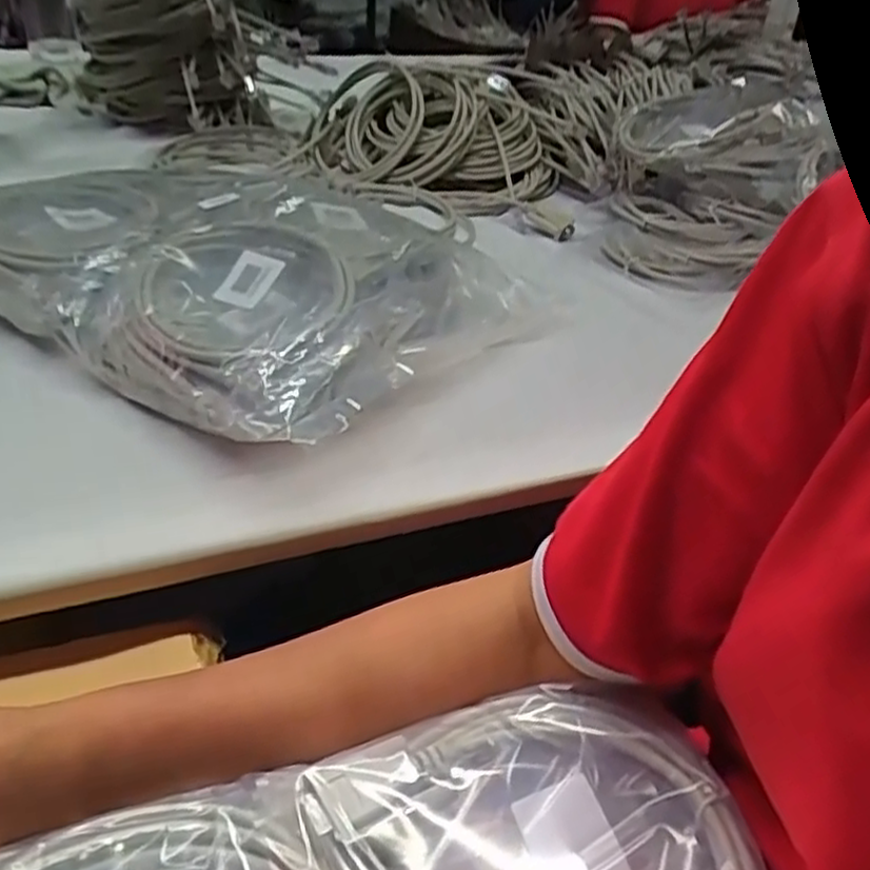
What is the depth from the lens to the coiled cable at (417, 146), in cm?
80.0
